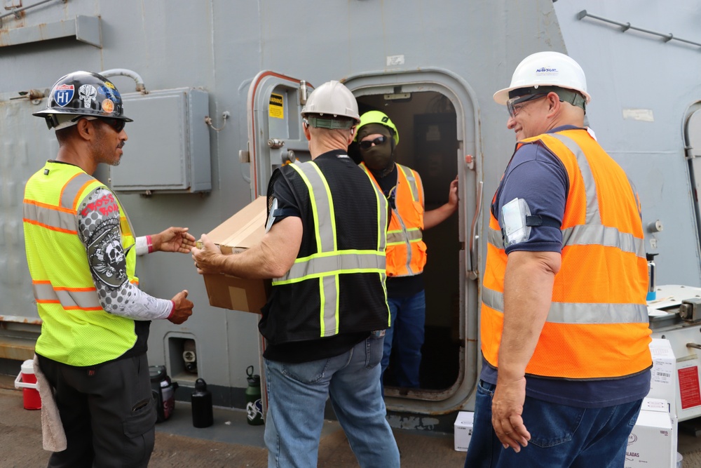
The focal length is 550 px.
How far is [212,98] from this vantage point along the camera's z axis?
416 cm

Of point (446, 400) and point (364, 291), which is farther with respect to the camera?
point (446, 400)

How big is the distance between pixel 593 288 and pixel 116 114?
1.98 meters

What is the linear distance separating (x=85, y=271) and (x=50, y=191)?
0.34m

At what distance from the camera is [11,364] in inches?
204

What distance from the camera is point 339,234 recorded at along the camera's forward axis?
2.29 m

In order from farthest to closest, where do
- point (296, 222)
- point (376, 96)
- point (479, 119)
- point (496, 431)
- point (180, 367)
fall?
1. point (376, 96)
2. point (180, 367)
3. point (479, 119)
4. point (296, 222)
5. point (496, 431)

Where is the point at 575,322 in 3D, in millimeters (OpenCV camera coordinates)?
(717, 281, 1743)

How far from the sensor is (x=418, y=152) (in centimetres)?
613

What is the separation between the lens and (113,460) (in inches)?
85.8

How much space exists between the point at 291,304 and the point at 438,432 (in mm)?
2119

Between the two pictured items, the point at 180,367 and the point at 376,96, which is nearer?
the point at 180,367

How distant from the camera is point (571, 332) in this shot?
1743 mm

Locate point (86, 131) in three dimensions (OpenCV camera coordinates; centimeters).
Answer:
(-110, -43, 229)

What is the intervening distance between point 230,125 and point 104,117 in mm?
1876

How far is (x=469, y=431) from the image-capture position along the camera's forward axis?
3.54 meters

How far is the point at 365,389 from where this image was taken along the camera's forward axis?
8.02 feet

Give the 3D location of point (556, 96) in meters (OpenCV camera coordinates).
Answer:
(0.74, -0.49, 1.95)

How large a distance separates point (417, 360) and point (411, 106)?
3.09 meters

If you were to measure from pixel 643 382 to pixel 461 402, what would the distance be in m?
1.97

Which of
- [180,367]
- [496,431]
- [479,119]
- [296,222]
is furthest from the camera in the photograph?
[180,367]

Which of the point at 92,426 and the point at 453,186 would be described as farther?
the point at 453,186

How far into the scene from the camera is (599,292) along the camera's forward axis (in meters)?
1.74
